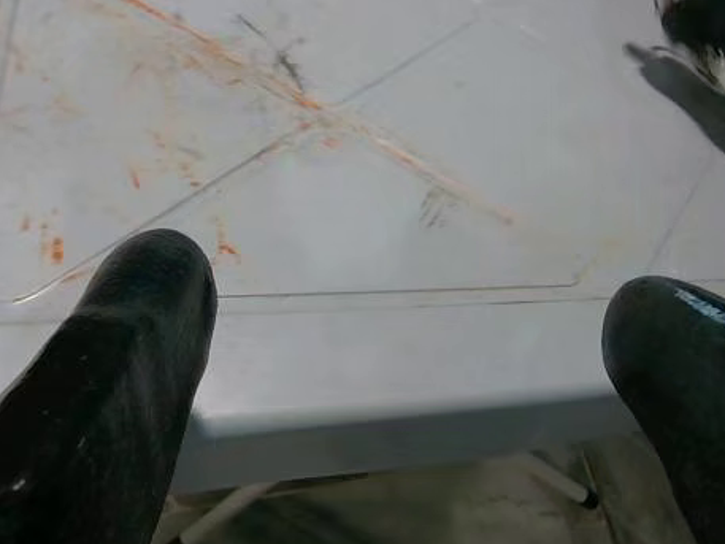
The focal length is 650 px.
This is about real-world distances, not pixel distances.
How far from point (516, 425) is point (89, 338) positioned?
136mm

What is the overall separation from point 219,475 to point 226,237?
63 millimetres

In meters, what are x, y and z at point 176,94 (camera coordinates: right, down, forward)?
(-0.060, -0.057, 0.205)

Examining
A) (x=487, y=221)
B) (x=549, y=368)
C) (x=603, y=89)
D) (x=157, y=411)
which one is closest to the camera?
(x=157, y=411)

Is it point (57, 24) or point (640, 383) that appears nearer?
point (640, 383)

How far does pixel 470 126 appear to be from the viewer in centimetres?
23.4

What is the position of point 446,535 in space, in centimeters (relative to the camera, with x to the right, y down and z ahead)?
(11.1, 35.1, 86.0)

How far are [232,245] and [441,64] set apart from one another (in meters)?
0.126

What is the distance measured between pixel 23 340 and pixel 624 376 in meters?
0.129

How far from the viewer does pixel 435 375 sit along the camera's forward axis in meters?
0.171

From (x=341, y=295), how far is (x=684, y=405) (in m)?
0.107

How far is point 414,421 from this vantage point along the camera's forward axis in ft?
0.543

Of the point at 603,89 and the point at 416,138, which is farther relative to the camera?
the point at 603,89

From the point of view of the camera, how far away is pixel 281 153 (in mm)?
202

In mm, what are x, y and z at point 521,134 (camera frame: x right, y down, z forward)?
(59, -52, 240)

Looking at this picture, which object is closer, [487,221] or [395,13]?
[487,221]

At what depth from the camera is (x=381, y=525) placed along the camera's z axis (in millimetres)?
854

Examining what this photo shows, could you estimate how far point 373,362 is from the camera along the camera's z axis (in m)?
0.169

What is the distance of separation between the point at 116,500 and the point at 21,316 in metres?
0.102

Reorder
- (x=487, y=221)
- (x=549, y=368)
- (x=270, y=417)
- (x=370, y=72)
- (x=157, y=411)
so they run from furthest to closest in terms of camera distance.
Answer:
(x=370, y=72) > (x=487, y=221) > (x=549, y=368) > (x=270, y=417) > (x=157, y=411)

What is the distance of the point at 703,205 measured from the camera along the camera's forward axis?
0.243 meters

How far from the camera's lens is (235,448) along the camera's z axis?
0.153 metres

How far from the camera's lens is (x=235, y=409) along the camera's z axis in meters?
0.152
